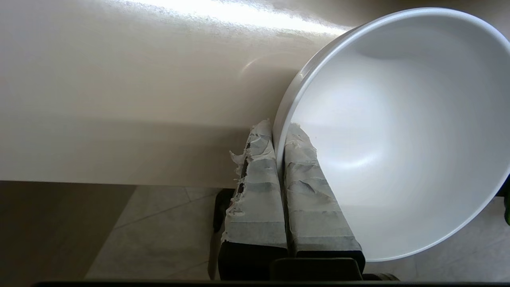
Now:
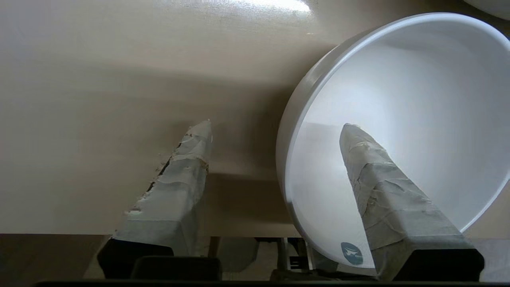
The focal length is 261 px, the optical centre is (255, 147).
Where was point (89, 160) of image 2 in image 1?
[90, 108]
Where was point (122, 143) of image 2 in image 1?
[118, 93]
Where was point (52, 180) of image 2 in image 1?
[58, 126]
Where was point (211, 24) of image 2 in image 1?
out of view
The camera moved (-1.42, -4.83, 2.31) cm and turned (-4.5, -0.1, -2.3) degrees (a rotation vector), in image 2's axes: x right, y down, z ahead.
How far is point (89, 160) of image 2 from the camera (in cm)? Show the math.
Match in image 1: (90, 108)
Lens distortion: small
With the camera's turn undone = (90, 108) rotated by (4.5, 0.1, 2.3) degrees = (90, 80)
Disparity in y = 80 - 160 = -80 px
Pixels from centre = 80 - 147 = -67 px
Depth = (focal length * move down - pixels from centre * move ahead) / disparity = (261 * (-4.83) - (-67) * 2.31) / (-80) = (-1260.63 - (-154.77)) / (-80) = -1105.86 / (-80) = 13.8 cm
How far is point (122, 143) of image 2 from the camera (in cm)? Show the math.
Match in image 1: (118, 93)
Lens distortion: small
With the camera's turn undone = (118, 93) rotated by (4.5, 0.1, 2.3) degrees = (119, 66)
Disparity in y = 66 - 143 = -77 px
Pixels from centre = 66 - 147 = -81 px
Depth = (focal length * move down - pixels from centre * move ahead) / disparity = (261 * (-4.83) - (-81) * 2.31) / (-77) = (-1260.63 - (-187.11)) / (-77) = -1073.52 / (-77) = 13.9 cm
